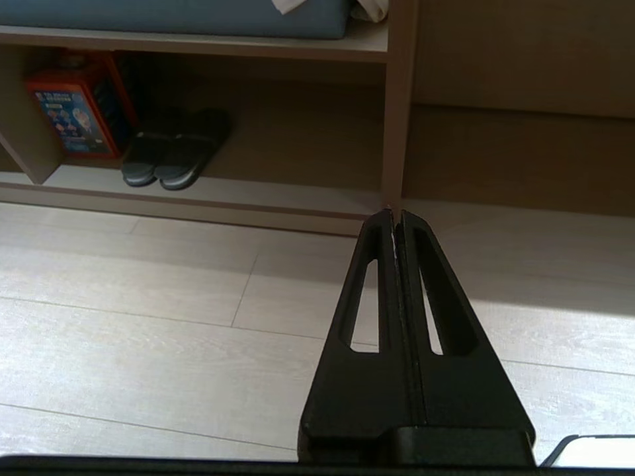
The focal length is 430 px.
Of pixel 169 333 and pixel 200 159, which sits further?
pixel 200 159

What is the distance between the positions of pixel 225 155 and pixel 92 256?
368mm

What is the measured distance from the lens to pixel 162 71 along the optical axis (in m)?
1.300

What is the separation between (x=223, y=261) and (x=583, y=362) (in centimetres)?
73.2

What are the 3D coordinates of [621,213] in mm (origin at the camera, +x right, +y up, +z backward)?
(697, 57, -922)

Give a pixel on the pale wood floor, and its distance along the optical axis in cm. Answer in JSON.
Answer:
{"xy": [131, 343], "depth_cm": 84.4}

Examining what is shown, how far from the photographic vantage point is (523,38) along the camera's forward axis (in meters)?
1.044

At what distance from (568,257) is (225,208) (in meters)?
0.746

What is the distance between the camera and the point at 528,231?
3.011 ft

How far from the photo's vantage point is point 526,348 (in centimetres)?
75.2

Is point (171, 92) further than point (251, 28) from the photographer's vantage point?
Yes

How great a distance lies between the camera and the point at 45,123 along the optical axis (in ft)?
3.376

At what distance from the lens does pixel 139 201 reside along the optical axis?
101.1 cm

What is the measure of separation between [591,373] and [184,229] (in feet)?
2.881

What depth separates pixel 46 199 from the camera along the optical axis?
107.8 cm

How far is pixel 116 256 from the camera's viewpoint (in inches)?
38.72

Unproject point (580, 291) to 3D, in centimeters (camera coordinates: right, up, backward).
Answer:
(52.7, -10.8, -81.3)

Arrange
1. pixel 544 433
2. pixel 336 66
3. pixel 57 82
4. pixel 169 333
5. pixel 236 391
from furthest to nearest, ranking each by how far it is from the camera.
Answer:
pixel 336 66 > pixel 57 82 > pixel 169 333 > pixel 236 391 > pixel 544 433
